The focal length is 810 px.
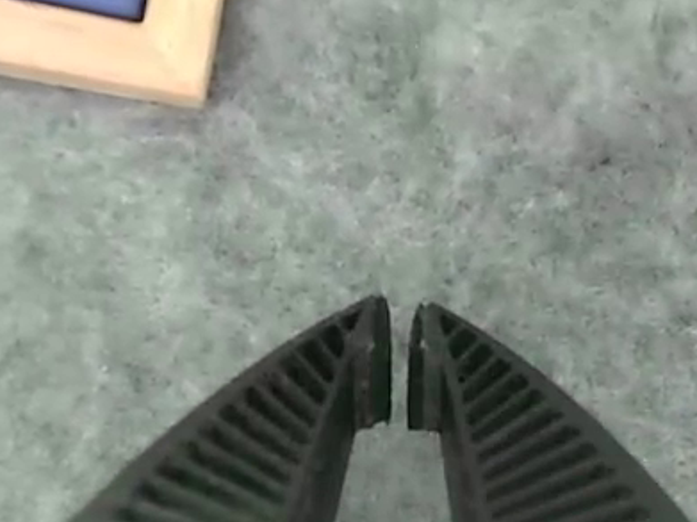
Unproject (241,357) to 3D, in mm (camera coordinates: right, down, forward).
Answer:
(-17, 16, 138)

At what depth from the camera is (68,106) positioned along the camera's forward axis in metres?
0.133

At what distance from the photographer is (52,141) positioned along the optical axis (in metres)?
0.133

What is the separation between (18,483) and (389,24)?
0.312 feet

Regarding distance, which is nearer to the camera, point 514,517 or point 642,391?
point 514,517

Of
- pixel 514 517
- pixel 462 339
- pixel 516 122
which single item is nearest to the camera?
pixel 514 517

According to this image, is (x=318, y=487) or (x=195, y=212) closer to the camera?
(x=318, y=487)

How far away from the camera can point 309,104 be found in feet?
0.454

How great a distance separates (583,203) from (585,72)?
25 mm

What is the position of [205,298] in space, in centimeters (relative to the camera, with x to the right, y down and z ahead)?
(-2.3, 0.6, 13.7)

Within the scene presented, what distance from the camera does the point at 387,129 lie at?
14.0 centimetres

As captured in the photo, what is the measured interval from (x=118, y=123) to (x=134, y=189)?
0.43 inches

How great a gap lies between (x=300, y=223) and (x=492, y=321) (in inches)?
1.51

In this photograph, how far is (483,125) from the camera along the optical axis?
14.2cm

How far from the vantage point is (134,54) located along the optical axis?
5.00 inches

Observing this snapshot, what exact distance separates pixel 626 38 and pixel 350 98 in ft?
0.178

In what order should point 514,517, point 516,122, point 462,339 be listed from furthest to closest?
point 516,122, point 462,339, point 514,517

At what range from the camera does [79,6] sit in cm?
12.6

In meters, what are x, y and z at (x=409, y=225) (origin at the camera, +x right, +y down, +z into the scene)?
(0.011, -0.006, 0.141)

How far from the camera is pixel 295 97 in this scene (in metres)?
0.138

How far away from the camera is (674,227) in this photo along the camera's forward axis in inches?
5.86

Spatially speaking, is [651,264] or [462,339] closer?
[462,339]

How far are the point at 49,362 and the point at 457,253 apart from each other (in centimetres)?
6.8
